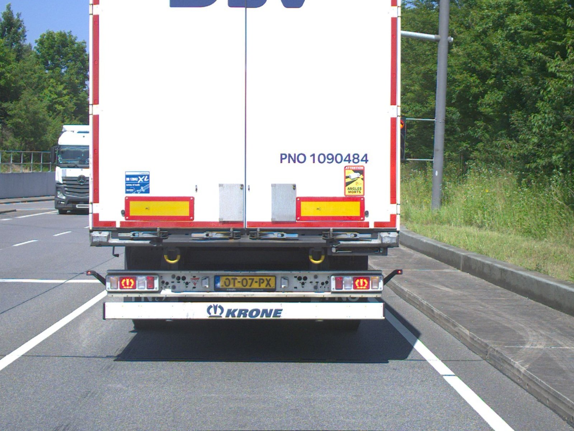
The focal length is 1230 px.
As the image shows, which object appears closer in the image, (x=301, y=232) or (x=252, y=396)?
(x=252, y=396)

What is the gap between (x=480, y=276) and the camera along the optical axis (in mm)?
20008

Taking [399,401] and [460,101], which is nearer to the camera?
[399,401]

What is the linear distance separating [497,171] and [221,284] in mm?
21388

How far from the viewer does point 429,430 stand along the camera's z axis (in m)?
7.80

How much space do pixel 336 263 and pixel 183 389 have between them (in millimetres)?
3389

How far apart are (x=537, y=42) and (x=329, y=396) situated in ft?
71.7

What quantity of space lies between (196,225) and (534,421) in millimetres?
3294

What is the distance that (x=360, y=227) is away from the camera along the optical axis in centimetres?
1004

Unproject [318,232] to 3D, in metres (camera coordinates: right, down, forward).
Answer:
(0.25, 0.14, 10.04)

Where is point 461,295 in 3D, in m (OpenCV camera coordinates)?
(2.32, 1.05, 16.37)

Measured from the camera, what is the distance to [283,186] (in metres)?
10.4

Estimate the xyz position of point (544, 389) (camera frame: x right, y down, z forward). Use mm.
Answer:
(1872, 1257, 8947)

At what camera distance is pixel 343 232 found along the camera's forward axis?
10039 millimetres

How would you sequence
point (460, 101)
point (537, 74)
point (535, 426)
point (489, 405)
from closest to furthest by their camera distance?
point (535, 426) < point (489, 405) < point (537, 74) < point (460, 101)

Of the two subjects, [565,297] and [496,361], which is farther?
[565,297]

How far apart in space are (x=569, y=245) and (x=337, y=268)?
9.85m

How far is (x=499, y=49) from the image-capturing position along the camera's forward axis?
37354 millimetres

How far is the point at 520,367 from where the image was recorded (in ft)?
32.3

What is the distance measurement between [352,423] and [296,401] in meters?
0.88

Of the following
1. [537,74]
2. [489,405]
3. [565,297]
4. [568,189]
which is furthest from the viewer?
[537,74]

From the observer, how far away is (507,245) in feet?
76.5

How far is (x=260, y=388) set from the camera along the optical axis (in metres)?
9.39
